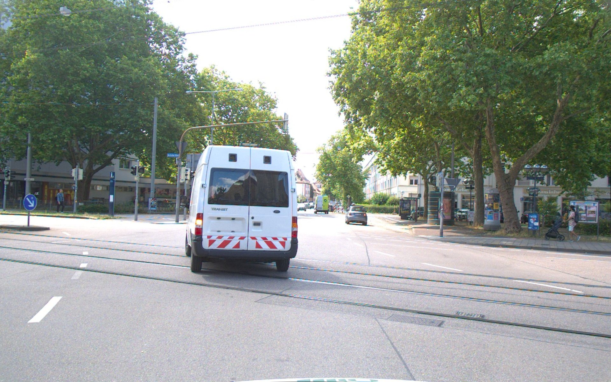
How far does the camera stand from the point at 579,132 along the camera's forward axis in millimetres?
33073

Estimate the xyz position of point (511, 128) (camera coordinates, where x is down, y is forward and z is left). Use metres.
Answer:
(-4.28, 38.72, -15.13)

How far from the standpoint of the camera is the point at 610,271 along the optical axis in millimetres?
12381

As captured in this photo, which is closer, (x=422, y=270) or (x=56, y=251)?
(x=422, y=270)

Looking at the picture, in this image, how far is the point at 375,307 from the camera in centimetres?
708

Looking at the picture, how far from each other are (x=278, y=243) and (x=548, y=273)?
6.39m

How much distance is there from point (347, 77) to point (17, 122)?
95.9 ft

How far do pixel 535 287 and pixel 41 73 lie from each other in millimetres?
39945

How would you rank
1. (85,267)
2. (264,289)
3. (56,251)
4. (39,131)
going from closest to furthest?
1. (264,289)
2. (85,267)
3. (56,251)
4. (39,131)

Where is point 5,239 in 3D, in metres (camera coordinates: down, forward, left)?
(1.49, 15.48, 9.18)

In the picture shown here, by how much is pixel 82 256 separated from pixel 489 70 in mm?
19785

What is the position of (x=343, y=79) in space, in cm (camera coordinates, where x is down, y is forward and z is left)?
(-594, 2965, -190)

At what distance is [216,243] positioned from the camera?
896 centimetres

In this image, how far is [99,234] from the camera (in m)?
18.1

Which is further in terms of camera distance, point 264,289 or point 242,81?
point 242,81

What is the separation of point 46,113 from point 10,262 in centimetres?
3670

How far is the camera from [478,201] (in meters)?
38.8

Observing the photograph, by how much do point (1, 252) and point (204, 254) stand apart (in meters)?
6.16

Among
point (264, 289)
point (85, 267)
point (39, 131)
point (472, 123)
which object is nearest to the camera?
point (264, 289)

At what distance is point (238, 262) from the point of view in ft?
31.7

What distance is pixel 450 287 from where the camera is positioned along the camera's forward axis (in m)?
8.88

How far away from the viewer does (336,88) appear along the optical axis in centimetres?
2975

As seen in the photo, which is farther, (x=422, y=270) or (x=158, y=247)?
(x=158, y=247)
